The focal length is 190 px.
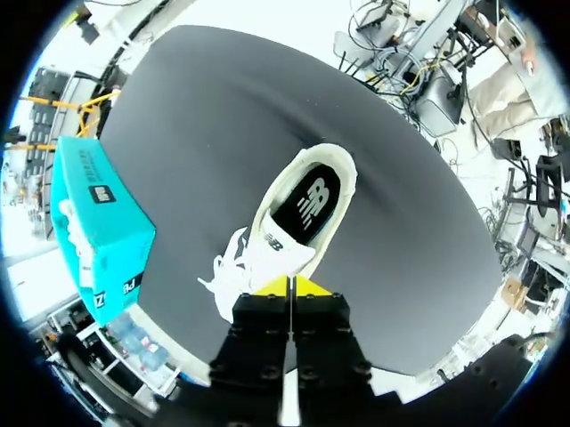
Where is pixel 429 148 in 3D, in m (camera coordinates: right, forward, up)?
(0.228, 0.229, 0.100)

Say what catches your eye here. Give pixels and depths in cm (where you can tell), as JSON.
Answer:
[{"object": "loose white laces", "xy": [223, 271]}, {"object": "tongue", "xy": [278, 256], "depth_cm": 16.9}, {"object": "dark insole", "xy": [307, 207], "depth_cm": 22.2}]

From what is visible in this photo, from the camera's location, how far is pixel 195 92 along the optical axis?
0.844 ft

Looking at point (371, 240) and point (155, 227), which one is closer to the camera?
point (371, 240)

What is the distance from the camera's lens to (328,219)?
0.198m

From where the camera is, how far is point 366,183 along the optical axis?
24.8 cm

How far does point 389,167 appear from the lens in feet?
0.792

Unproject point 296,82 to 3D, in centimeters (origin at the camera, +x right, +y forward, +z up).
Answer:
(1.1, 24.0, 19.6)

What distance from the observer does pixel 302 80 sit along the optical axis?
9.39 inches

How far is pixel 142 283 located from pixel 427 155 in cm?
64.0

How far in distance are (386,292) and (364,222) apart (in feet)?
0.436

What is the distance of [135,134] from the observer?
28.1 cm

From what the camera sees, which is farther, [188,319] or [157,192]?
[188,319]

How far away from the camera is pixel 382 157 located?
0.241m

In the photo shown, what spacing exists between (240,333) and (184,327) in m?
0.408

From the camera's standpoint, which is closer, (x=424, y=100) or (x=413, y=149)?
(x=413, y=149)

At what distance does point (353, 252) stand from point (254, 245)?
0.507 feet

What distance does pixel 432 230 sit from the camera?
0.243 metres
